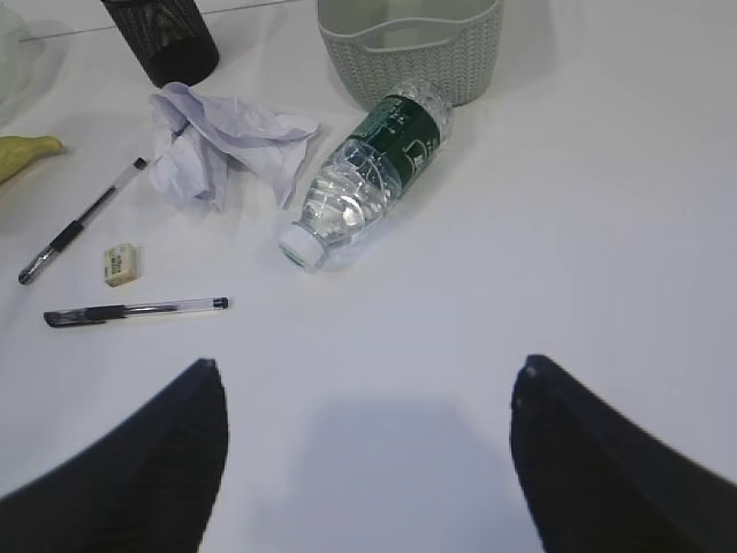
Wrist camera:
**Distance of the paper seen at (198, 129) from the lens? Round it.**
The depth is 0.46 m.

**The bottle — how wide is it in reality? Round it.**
0.06 m wide.

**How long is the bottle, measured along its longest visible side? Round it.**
It's 0.18 m long.

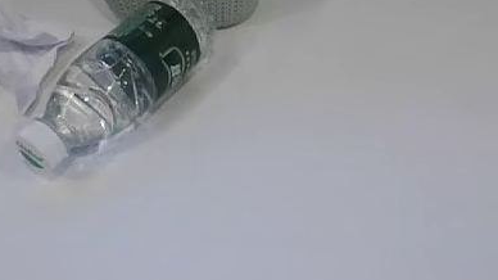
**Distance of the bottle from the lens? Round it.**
The depth is 0.44 m.

